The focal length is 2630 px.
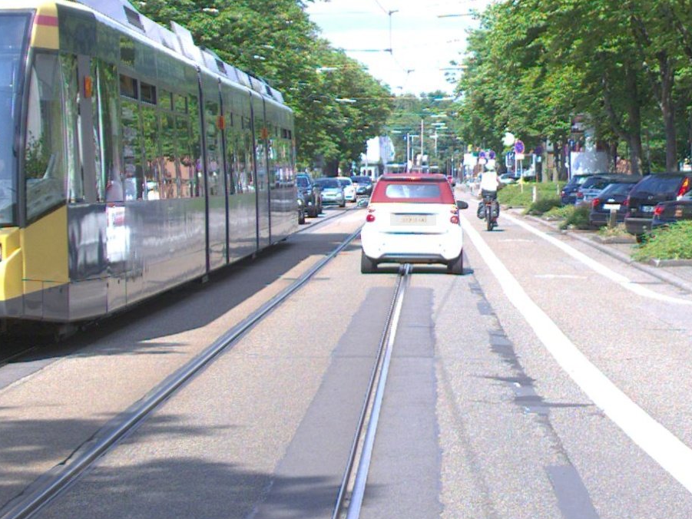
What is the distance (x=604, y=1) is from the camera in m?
70.7

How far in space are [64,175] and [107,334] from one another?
9.92 ft

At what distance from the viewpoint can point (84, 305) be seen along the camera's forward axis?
71.4ft

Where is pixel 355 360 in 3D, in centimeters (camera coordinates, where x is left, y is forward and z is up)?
(-8, 2149, -82)

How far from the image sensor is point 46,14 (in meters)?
21.7

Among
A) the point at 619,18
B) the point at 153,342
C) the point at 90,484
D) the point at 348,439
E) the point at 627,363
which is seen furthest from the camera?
the point at 619,18

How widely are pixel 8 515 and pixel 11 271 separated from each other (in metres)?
9.20

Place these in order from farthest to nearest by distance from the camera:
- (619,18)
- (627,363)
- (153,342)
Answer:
(619,18) > (153,342) > (627,363)

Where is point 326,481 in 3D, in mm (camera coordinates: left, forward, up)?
(97, 13102, -1096)

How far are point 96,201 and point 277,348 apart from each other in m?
2.09

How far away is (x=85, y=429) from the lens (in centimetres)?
1582

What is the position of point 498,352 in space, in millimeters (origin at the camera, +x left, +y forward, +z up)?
(-1310, 22656, -802)

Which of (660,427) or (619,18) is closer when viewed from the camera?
(660,427)

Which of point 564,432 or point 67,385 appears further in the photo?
point 67,385

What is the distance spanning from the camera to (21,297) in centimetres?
2098

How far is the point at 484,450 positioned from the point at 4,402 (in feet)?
15.0

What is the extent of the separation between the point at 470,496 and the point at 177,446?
2831 millimetres

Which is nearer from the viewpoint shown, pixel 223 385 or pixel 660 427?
pixel 660 427

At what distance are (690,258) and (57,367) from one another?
24358mm

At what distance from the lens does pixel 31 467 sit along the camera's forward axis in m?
13.8

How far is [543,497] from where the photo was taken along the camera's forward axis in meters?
12.3

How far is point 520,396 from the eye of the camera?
59.7 feet

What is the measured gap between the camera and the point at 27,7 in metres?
21.8
